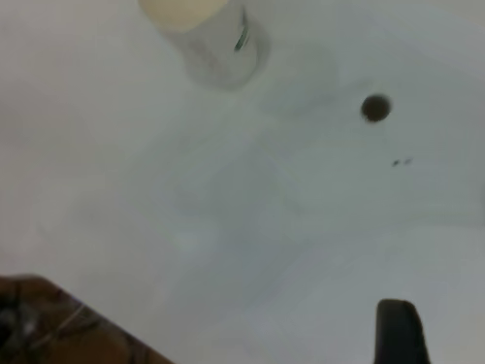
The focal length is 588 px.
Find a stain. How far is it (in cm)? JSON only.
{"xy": [374, 107], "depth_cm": 55.2}
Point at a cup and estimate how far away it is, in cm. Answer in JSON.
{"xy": [203, 15], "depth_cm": 50.8}
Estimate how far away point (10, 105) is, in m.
0.641
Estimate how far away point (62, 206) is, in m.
0.579
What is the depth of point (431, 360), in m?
0.456
